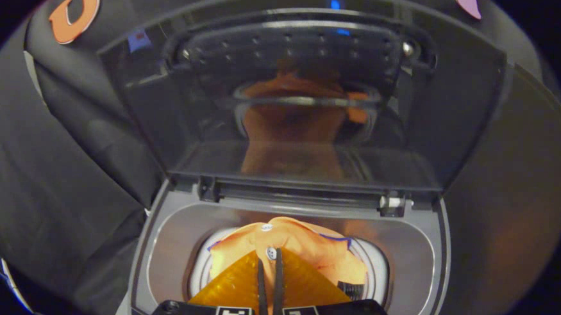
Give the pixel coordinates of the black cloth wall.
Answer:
(61, 147)

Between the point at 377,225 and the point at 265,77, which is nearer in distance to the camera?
the point at 265,77

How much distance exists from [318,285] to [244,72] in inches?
6.56

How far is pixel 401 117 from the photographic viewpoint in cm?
15.0

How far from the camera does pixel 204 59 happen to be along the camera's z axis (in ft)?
0.43

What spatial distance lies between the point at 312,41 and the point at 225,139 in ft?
0.44

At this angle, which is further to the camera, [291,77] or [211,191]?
[211,191]

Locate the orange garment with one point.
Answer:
(299,240)

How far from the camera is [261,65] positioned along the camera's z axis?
0.14 metres

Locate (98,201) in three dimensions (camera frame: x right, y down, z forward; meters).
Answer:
(-0.862, 0.226, 0.663)

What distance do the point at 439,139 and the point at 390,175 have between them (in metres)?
0.07

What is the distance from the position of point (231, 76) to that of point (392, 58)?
12.1 cm

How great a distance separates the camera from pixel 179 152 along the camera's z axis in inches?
8.76

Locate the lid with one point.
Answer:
[452, 102]

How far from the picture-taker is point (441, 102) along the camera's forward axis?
131mm

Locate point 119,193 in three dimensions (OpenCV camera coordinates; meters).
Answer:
(-0.812, 0.193, 0.793)

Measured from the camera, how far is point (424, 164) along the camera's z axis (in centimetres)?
17.3

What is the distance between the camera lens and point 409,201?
0.18 meters

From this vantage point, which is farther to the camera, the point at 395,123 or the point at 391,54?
the point at 395,123

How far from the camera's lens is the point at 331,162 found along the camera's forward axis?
0.644 ft

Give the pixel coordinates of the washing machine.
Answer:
(164, 256)
